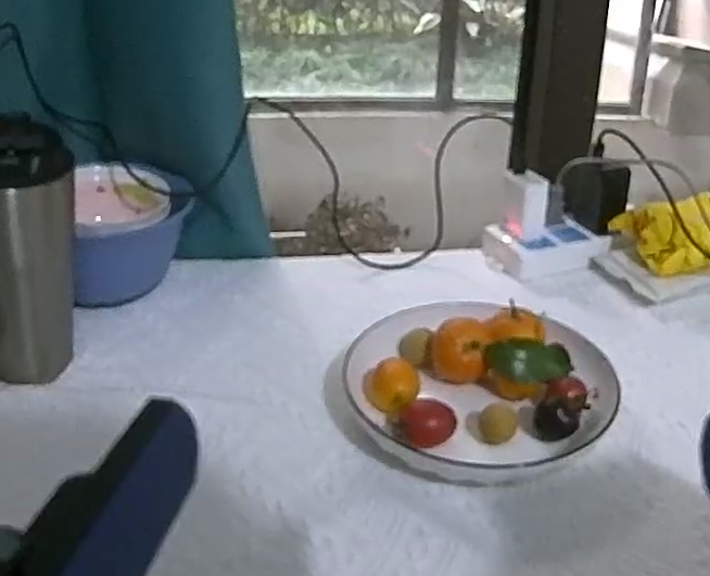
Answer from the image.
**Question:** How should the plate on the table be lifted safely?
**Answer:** The plate should be held level by its rim and raised slowly so that its contents do not roll off.

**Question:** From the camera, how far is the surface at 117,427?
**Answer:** 38.8 centimeters

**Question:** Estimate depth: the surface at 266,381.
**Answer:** 43.9 centimeters

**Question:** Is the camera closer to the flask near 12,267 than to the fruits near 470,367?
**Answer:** yes

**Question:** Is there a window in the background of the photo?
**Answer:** Yes, there is a window.

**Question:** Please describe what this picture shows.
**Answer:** The picture shows a white-covered table near a window, holding a plate of assorted fruits, a metallic container with a black lid, stacked bowls, a power strip and a crumpled yellow item, with dark gripper parts visible at the edges.

